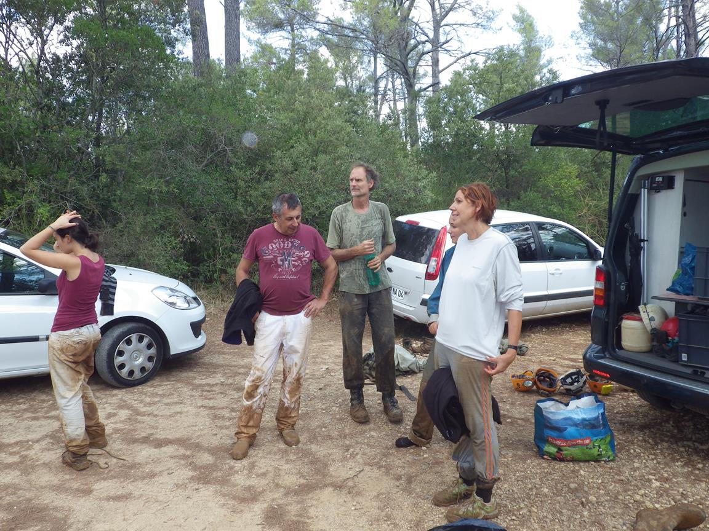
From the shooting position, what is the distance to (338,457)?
403 cm

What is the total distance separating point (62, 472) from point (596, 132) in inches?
182

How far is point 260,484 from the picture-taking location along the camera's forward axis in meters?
3.65

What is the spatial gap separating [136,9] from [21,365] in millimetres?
6515

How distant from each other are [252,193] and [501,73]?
755 cm

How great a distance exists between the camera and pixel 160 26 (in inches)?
378

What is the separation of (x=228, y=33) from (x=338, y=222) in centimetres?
1198

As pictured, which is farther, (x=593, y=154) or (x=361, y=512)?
(x=593, y=154)

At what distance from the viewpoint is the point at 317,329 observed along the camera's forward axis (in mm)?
8141

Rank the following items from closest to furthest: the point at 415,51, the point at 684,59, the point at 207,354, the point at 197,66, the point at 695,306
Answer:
1. the point at 684,59
2. the point at 695,306
3. the point at 207,354
4. the point at 197,66
5. the point at 415,51

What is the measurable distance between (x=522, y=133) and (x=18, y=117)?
33.5ft

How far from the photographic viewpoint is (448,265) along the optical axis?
132 inches

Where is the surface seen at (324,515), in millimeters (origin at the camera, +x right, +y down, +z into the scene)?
(-173, 1424, 3287)

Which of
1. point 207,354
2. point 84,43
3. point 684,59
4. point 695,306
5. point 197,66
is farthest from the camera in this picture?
point 197,66

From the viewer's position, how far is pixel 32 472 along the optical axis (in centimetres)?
382

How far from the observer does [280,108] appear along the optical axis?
11039 millimetres

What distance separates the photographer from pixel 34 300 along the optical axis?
5.04m

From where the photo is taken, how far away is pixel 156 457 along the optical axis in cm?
404

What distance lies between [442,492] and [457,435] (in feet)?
1.45

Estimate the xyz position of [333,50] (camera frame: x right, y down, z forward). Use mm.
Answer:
(-747, -7794, 20922)

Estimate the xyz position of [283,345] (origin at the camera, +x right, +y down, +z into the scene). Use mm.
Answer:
(-512, 574, 4156)

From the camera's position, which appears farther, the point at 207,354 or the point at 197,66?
the point at 197,66

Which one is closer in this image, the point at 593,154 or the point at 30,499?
the point at 30,499
